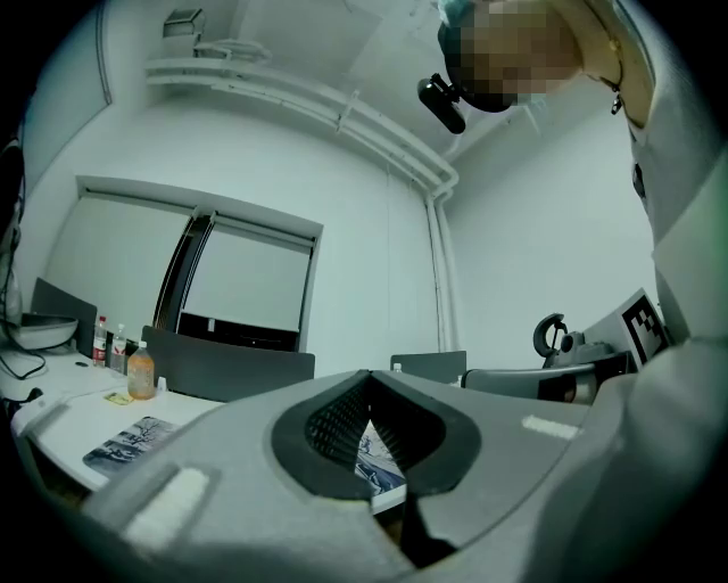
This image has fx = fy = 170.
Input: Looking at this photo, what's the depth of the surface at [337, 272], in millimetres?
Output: Roughly 997 millimetres.
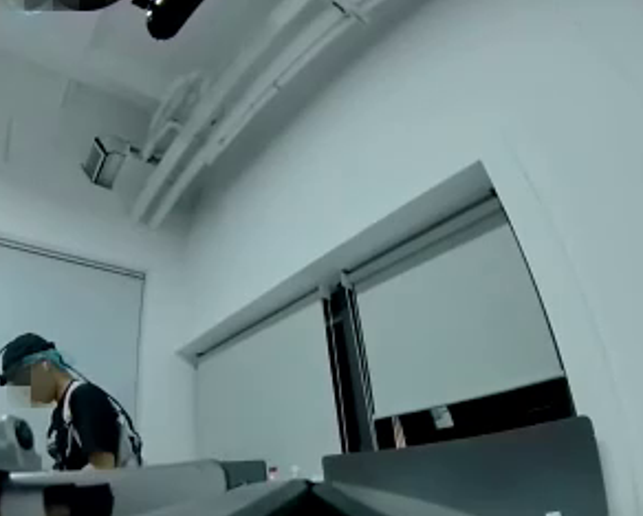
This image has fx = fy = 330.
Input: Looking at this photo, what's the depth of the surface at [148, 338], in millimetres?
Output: Roughly 1975 millimetres.
